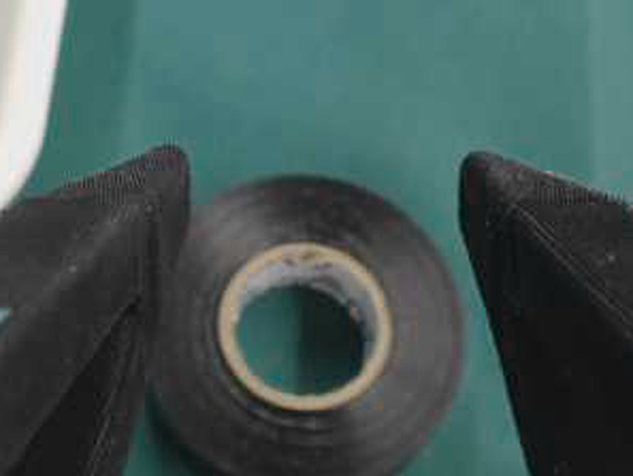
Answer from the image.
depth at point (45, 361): 116 mm.
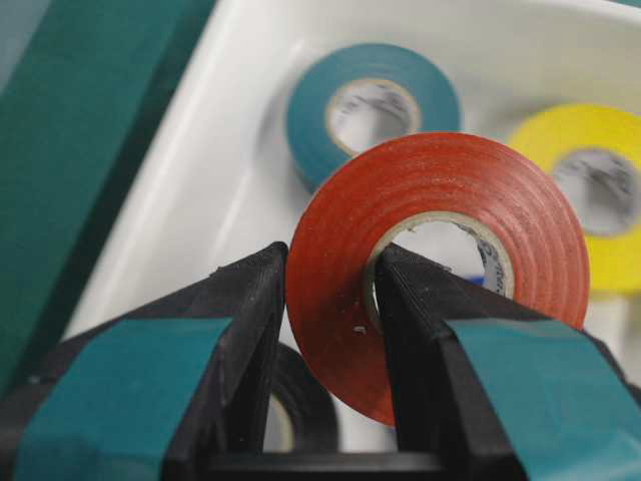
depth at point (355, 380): 145 mm.
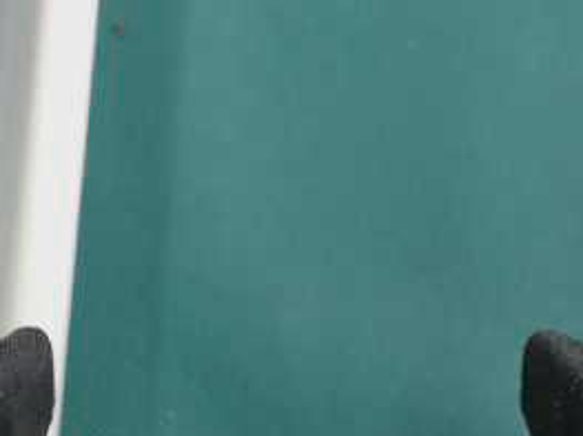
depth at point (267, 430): 265 mm.
